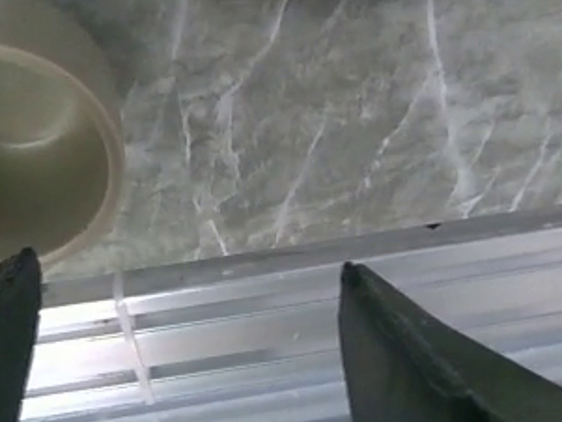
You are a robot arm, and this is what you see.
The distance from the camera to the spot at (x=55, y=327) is 11in.
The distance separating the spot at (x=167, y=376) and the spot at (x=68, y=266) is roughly 3in.
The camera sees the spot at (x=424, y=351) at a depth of 4in.
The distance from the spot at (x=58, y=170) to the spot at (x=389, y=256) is 5in.
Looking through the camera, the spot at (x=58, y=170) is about 8in away.
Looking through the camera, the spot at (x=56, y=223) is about 8in away.
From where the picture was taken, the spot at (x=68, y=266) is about 10in away.
